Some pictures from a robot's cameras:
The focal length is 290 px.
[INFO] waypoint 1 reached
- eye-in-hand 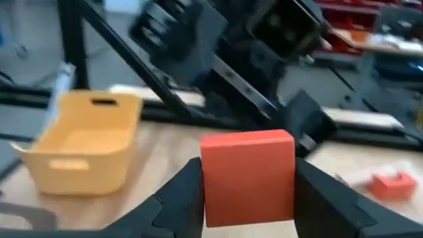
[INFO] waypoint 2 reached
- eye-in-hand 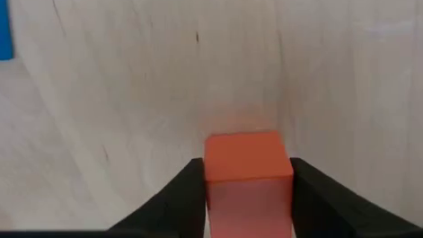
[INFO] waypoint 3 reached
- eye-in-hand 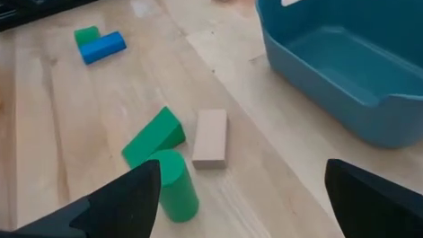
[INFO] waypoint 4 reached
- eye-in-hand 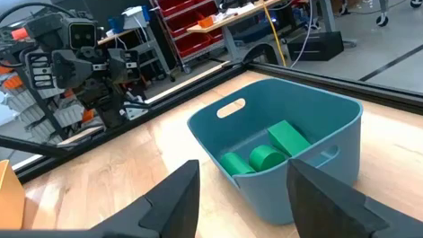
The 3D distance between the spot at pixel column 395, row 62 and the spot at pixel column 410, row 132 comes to 93.7 inches.
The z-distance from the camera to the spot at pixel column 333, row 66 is 106.2 inches.
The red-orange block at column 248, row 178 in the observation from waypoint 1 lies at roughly 3.6 inches from the camera.
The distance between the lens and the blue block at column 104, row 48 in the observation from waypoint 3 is 15.3 inches.
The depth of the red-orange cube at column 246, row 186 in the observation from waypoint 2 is 3.4 inches.
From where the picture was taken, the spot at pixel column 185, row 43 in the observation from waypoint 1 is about 8.0 inches away.
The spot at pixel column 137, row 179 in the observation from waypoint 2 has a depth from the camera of 4.9 inches.
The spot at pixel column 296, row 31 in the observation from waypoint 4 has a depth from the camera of 144.9 inches.
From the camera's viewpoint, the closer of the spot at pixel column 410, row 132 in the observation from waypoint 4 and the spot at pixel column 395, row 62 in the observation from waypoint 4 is the spot at pixel column 410, row 132 in the observation from waypoint 4.
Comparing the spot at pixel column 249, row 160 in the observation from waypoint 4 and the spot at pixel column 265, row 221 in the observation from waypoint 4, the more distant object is the spot at pixel column 249, row 160 in the observation from waypoint 4.
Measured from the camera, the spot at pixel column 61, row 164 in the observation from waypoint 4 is 26.0 inches away.
